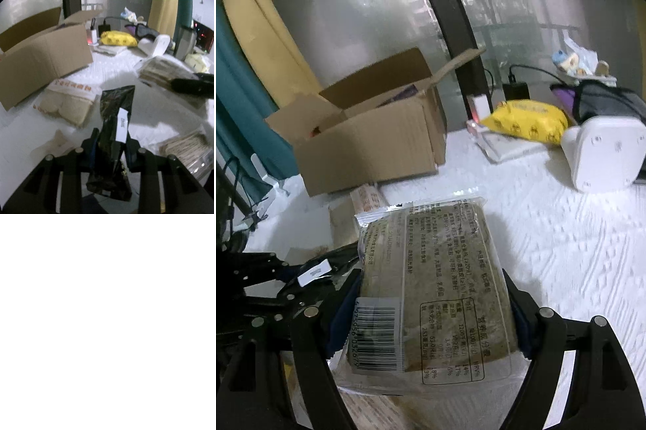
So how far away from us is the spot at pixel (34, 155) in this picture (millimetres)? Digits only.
129

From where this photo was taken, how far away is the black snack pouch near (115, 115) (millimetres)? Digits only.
108

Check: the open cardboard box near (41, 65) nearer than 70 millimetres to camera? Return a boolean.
False

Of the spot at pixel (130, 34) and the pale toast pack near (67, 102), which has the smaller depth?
pale toast pack near (67, 102)

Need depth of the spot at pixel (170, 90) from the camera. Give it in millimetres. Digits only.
113

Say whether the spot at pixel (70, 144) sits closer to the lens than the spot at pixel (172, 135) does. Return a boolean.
True

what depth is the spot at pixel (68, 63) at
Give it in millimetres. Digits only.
215

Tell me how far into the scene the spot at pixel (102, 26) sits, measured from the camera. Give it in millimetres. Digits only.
328

